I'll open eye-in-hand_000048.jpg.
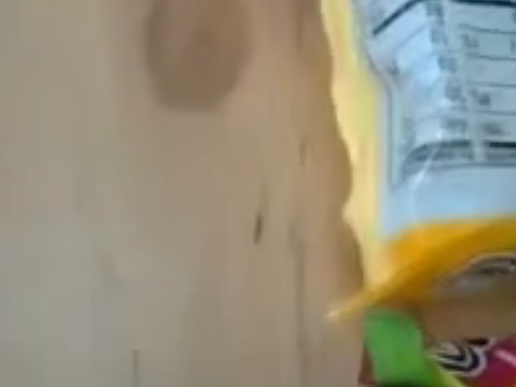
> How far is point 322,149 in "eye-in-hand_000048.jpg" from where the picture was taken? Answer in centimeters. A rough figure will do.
14 centimetres
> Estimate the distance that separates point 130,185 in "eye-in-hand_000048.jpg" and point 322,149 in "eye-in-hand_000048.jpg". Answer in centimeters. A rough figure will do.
3 centimetres
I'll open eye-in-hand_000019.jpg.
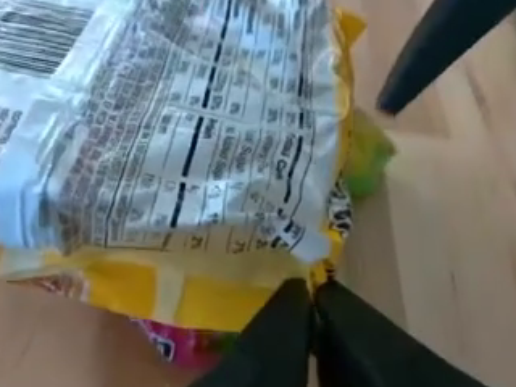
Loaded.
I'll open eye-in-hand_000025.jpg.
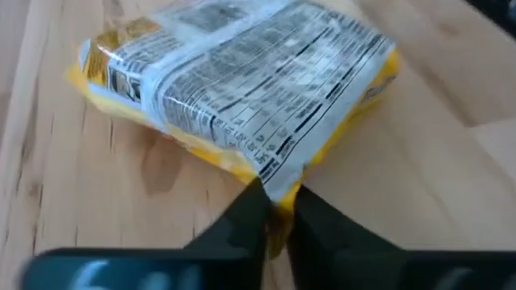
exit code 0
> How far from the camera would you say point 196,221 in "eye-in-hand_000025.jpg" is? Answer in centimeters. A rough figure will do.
11 centimetres
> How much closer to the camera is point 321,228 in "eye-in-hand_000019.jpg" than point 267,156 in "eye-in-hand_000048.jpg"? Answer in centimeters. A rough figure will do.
3 centimetres
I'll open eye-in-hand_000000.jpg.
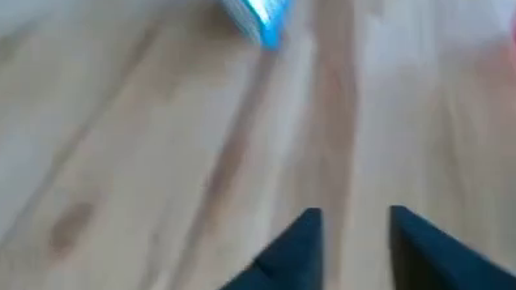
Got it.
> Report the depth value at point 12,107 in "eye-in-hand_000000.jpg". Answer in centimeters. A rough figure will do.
32 centimetres
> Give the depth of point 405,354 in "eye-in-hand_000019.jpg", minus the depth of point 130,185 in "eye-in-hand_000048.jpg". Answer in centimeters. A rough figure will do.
-6 centimetres
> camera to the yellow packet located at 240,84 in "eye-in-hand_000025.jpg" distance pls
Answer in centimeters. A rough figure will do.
10 centimetres
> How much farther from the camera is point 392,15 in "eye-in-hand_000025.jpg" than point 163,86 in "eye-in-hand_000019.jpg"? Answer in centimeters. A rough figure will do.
9 centimetres
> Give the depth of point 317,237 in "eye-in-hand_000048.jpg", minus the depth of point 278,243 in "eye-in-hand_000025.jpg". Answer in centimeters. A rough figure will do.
4 centimetres
